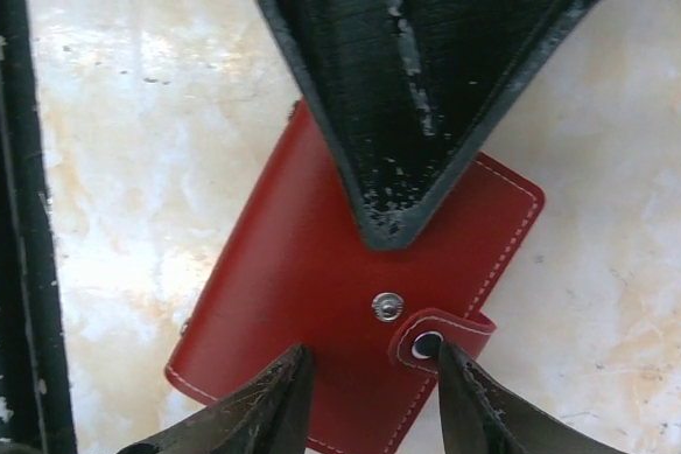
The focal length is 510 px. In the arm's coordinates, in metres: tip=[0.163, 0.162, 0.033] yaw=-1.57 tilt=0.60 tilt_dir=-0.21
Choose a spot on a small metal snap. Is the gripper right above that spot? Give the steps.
Small metal snap: pixel (386, 304)
Going straight down, the gripper lands at: (374, 351)
Offset right in the image ≈ 0.004 m
Offset up in the image ≈ 0.015 m
Image right, in the arm's axes = (cos(yaw), sin(yaw)) = (cos(-1.57), sin(-1.57)) = (0.001, -1.000)
Image up, in the arm's axes = (-sin(yaw), cos(yaw)) = (1.000, 0.001)
Move = offset right × image right + offset up × image up = 0.004 × (0.001, -1.000) + 0.015 × (1.000, 0.001) = (0.015, -0.004) m
Target = tip + move = (0.163, 0.162) + (0.015, -0.004) = (0.178, 0.158) m
Length of the move = √(0.015² + (-0.004)²) = 0.016 m
Lined up (within 0.02 m)? 0.016 < 0.02, so yes
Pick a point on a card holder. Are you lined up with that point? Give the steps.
Card holder: pixel (296, 283)
Going straight down, the gripper lands at: (374, 351)
Offset right in the image ≈ -0.022 m
Offset up in the image ≈ 0.020 m
Image right, in the arm's axes = (cos(yaw), sin(yaw)) = (cos(-1.57), sin(-1.57)) = (0.001, -1.000)
Image up, in the arm's axes = (-sin(yaw), cos(yaw)) = (1.000, 0.001)
Move = offset right × image right + offset up × image up = -0.022 × (0.001, -1.000) + 0.020 × (1.000, 0.001) = (0.020, 0.022) m
Target = tip + move = (0.163, 0.162) + (0.020, 0.022) = (0.183, 0.184) m
Length of the move = √(0.020² + 0.022²) = 0.030 m
Lined up (within 0.02 m)? 0.030 ≥ 0.02, so no
